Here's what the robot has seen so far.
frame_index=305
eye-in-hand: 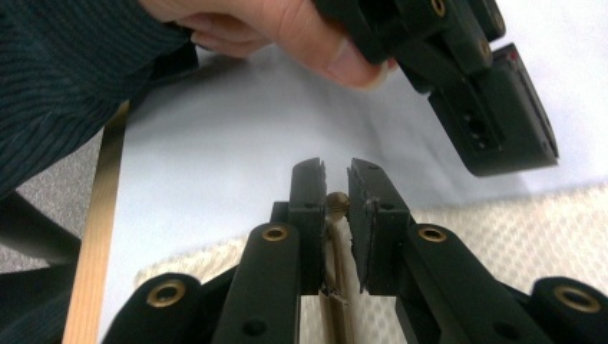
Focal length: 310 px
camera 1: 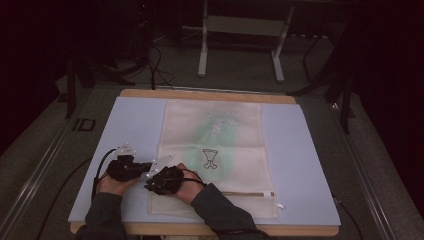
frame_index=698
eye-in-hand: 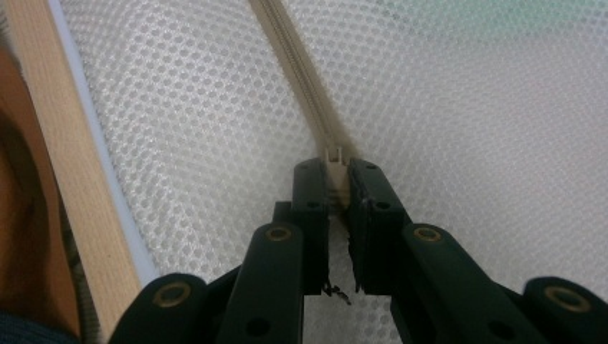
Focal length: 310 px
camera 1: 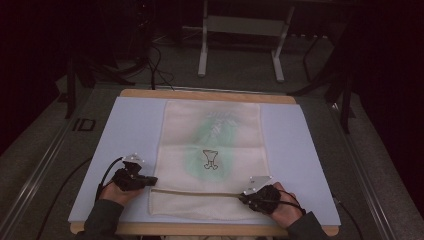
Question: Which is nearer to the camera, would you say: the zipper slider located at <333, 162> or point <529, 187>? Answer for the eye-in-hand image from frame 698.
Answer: The zipper slider located at <333, 162>.

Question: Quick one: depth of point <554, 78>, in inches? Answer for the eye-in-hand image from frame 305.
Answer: 6.4 inches.

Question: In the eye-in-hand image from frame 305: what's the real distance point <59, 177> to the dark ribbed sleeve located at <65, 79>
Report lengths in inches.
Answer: 37.5 inches.

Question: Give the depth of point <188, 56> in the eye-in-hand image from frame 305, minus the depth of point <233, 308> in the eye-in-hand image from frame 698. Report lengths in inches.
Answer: 4.9 inches.

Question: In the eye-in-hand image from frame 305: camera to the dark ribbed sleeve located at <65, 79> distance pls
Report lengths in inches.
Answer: 5.3 inches.

